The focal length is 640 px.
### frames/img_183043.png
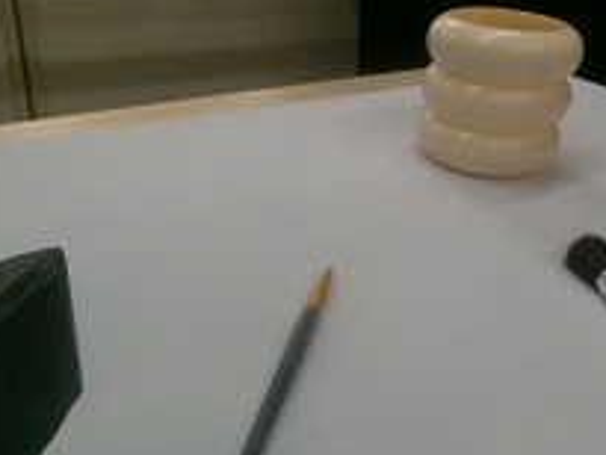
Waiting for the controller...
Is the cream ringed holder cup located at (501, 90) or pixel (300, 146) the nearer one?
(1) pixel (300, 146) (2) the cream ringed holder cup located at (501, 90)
2
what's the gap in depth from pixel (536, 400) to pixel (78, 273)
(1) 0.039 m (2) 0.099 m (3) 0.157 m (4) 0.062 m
4
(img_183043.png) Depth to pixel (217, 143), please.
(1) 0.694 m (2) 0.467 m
2
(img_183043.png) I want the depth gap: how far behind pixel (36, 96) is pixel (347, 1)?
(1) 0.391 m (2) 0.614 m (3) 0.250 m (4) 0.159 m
1
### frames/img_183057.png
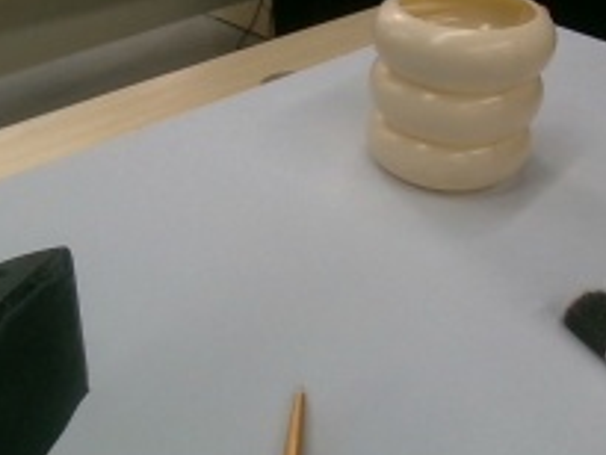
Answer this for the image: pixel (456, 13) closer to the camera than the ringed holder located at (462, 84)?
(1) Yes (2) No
2
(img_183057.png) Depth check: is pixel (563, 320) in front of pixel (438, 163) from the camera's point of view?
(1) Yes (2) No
1
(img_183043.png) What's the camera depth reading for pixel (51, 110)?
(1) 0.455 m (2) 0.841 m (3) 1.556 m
3
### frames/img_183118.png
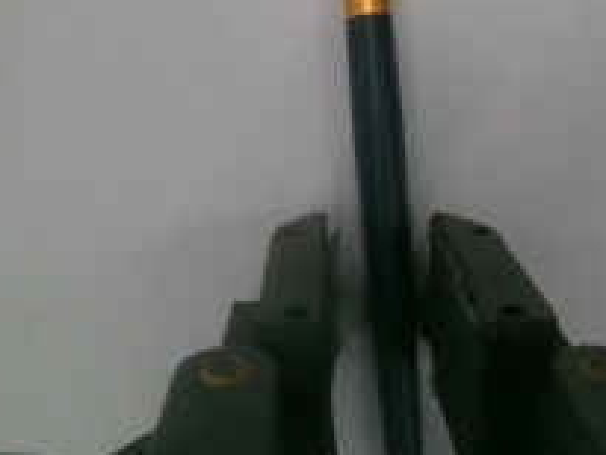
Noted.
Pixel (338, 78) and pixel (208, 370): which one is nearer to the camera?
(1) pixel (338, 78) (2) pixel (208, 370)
2
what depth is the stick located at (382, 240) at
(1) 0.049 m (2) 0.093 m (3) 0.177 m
2
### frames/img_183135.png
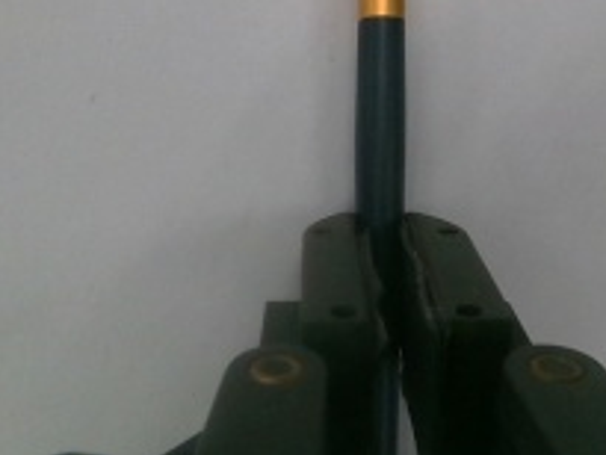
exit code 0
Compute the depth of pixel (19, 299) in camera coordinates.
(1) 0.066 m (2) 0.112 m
2
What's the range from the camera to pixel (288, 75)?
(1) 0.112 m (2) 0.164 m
1
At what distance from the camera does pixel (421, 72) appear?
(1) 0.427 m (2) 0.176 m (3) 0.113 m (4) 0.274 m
3
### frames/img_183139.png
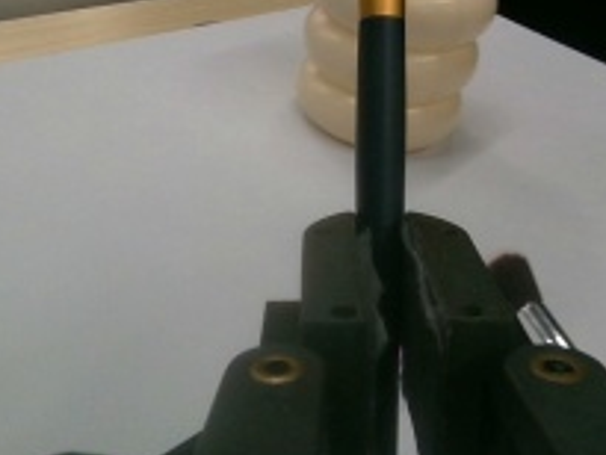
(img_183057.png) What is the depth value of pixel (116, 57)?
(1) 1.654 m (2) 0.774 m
1
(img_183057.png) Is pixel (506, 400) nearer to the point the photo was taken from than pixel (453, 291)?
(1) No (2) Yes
2
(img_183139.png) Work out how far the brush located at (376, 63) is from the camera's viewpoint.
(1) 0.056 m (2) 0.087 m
2
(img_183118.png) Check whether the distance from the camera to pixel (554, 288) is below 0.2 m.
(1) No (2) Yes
2
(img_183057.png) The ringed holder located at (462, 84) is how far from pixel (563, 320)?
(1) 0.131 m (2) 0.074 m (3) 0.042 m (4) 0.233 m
1
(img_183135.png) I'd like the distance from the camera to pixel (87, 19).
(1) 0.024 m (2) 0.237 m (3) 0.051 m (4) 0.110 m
4
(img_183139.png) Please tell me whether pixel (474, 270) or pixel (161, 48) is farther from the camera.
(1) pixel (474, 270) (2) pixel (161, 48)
2
